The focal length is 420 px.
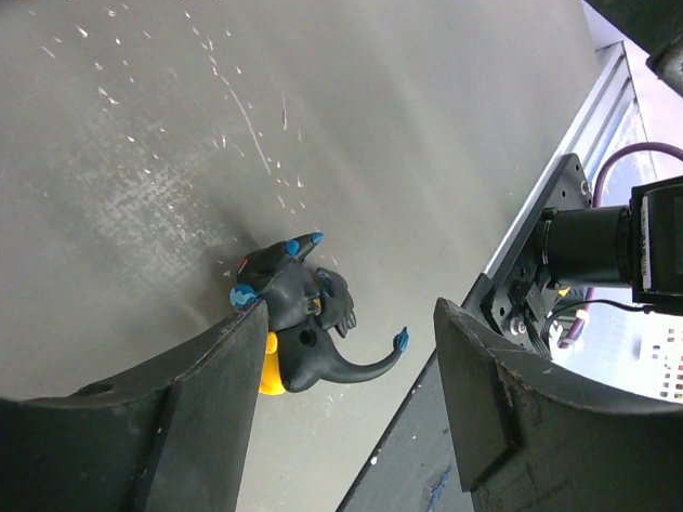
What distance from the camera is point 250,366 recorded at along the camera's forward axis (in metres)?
0.13

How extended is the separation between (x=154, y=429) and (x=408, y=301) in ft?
0.67

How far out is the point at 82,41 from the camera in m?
0.15

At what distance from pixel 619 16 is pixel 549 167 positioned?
238 mm

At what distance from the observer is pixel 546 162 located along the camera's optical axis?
0.37 meters

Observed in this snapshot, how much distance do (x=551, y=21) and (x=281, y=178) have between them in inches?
13.32

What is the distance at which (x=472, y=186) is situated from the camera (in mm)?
301

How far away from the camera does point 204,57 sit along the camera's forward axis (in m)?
0.18

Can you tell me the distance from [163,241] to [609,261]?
29.0 cm

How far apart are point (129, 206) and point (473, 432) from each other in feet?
0.46

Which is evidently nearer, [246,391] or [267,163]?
[246,391]

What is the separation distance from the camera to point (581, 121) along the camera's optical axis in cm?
42.3

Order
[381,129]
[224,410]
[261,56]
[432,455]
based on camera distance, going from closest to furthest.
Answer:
[224,410] < [261,56] < [381,129] < [432,455]

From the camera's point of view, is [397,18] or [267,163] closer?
[267,163]

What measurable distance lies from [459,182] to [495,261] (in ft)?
0.23

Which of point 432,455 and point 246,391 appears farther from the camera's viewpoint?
point 432,455

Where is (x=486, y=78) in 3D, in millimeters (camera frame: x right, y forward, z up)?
(109, 314, 133)

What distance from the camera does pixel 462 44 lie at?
0.29 meters

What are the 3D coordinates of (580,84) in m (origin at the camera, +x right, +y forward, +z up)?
(0.243, 0.423, 0.174)

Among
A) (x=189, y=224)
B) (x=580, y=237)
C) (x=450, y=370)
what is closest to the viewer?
(x=450, y=370)

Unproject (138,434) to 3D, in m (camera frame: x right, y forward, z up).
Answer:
(-0.030, 0.062, -0.026)

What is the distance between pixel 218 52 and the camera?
181mm

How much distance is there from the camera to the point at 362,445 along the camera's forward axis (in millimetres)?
233
